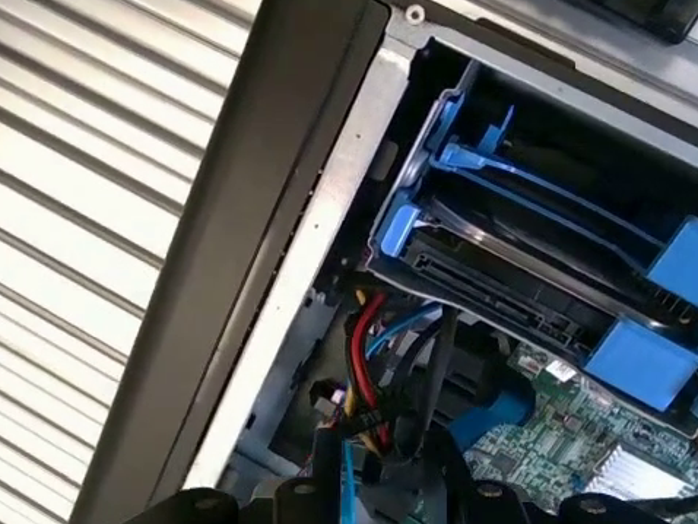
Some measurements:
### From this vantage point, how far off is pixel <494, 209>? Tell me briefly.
Around 20.6 cm.

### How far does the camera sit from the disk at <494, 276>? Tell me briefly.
17.4 cm, roughly.

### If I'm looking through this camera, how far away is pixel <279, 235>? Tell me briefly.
About 16.6 cm.

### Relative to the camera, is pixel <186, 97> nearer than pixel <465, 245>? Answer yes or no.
No.

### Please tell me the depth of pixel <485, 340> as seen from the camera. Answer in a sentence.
Its depth is about 24.9 cm.

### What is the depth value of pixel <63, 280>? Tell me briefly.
Maybe 38.6 cm.

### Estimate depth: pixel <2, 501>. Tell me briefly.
Around 44.6 cm.

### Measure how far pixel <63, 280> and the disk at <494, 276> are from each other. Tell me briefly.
roughly 31.9 cm

